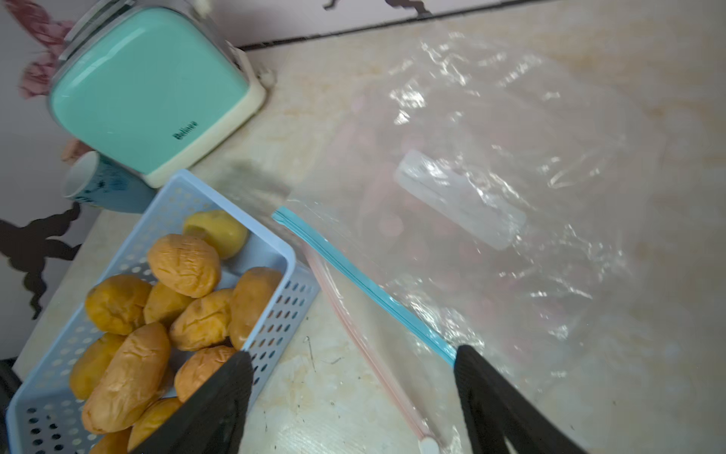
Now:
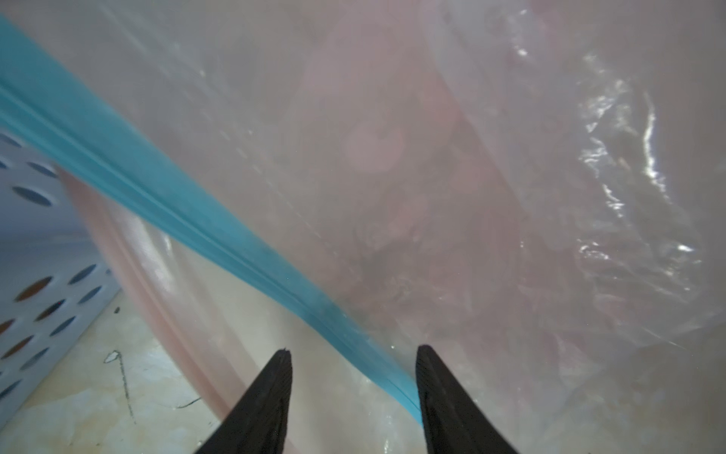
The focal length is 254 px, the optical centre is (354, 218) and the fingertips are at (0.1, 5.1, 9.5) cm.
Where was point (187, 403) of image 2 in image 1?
[334, 361]
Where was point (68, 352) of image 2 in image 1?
[290, 339]
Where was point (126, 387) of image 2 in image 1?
[311, 354]
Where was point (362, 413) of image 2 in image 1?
[420, 368]
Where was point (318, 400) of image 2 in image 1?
[394, 357]
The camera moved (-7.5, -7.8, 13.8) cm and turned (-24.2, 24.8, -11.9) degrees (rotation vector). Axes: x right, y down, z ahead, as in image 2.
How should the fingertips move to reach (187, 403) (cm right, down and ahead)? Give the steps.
Same point in image 1: (334, 361)
Lens distortion: small
With the camera's turn undone = (334, 361) rotated by (24.2, -24.8, 11.9) degrees = (202, 233)
Shift in y = 233 - 403 = -170 px
Pixels from centre = 233 - 218 = 15 px
Depth = (focal length × move down - pixels from centre × move ahead) / shift = (254 × (-7.8) - 15 × 13.8) / (-170) = (-1981.2 - 207) / (-170) = -2188.2 / (-170) = 12.9 cm
Right of the camera ≈ -8.4 cm
Down from the camera ≈ 8.8 cm
From the fingertips = (right, down, depth) - fingertips = (-8.4, 8.8, 12.9) - (0.1, 5.1, 9.5) = (-8.5, 3.7, 3.4) cm
Would the fingertips close on that exact spot? no
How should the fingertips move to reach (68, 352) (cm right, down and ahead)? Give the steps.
Same point in image 1: (290, 339)
Lens distortion: small
With the camera's turn undone = (290, 339) rotated by (24.2, -24.8, 11.9) degrees = (146, 207)
Shift in y = 207 - 352 = -145 px
Pixels from centre = 207 - 218 = -11 px
Depth = (focal length × move down - pixels from centre × move ahead) / shift = (254 × (-7.8) - (-11) × 13.8) / (-145) = (-1981.2 - (-151.8)) / (-145) = -1829.4 / (-145) = 12.6 cm
Right of the camera ≈ -14.2 cm
Down from the camera ≈ 6.2 cm
From the fingertips = (right, down, depth) - fingertips = (-14.2, 6.2, 12.6) - (0.1, 5.1, 9.5) = (-14.3, 1.1, 3.1) cm
Would the fingertips close on that exact spot? no
